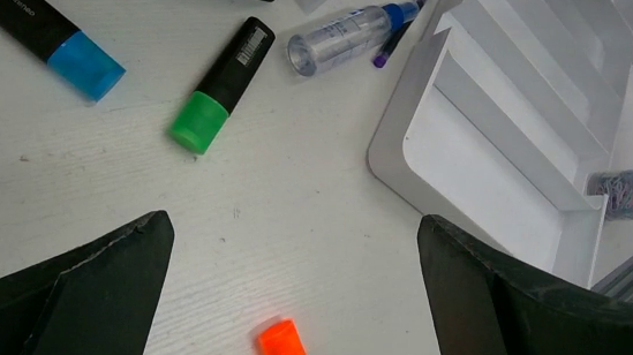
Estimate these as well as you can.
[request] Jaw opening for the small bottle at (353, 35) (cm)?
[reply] Close to 3 centimetres.
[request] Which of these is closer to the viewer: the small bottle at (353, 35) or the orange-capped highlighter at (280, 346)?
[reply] The orange-capped highlighter is nearer the lens.
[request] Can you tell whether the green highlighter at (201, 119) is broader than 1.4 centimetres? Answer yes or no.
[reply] yes
